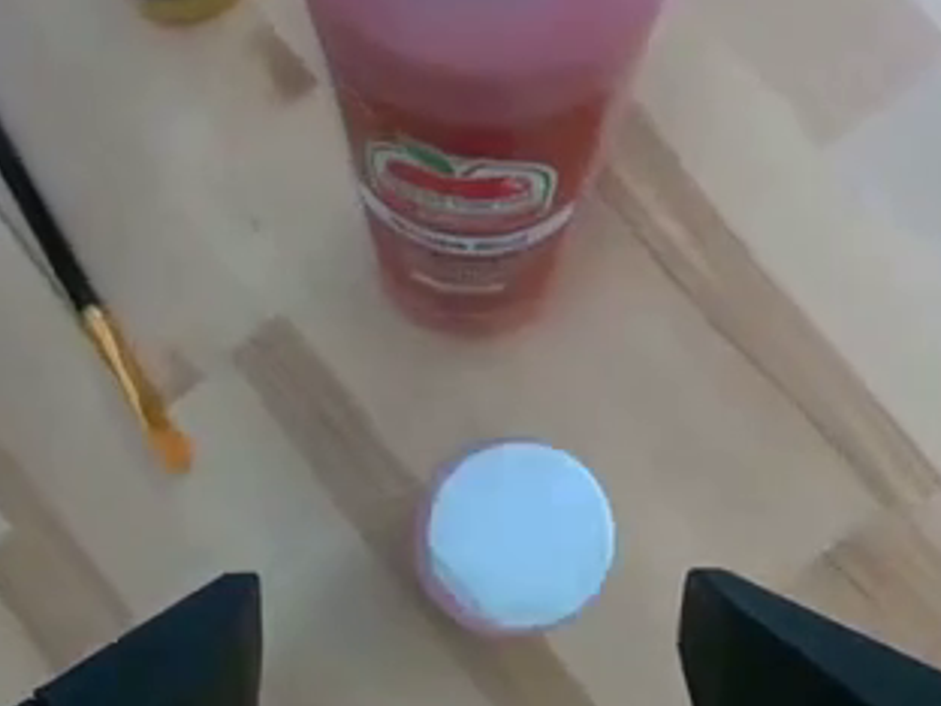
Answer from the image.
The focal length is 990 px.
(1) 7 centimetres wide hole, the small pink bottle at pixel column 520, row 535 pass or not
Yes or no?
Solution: yes
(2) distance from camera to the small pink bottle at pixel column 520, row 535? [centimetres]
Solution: 14.1 centimetres
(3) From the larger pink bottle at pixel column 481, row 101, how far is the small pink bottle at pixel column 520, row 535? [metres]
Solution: 0.059 metres
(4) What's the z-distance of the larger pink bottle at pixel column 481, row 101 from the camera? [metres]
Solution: 0.122 metres
